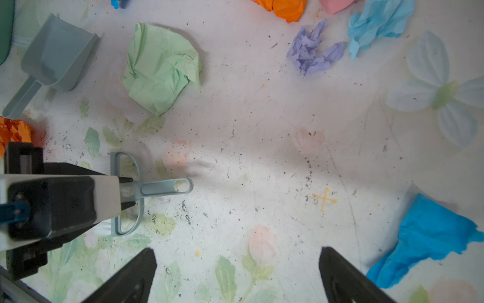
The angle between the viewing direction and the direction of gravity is 14 degrees.
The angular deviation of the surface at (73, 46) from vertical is 90 degrees.
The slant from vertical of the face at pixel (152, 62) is 85 degrees.
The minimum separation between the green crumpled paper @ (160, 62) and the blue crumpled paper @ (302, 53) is 0.108 m.
